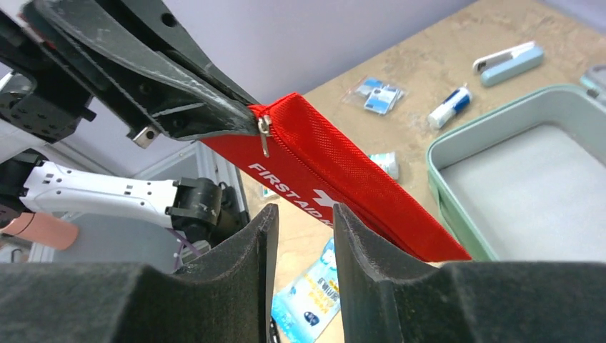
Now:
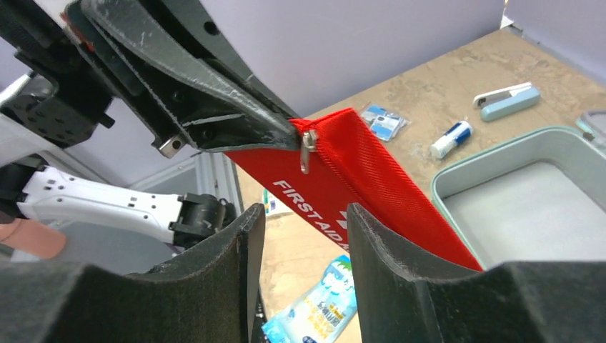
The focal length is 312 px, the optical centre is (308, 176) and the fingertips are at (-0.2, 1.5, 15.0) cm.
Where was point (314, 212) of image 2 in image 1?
[291, 192]
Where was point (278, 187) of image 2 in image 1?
[254, 170]
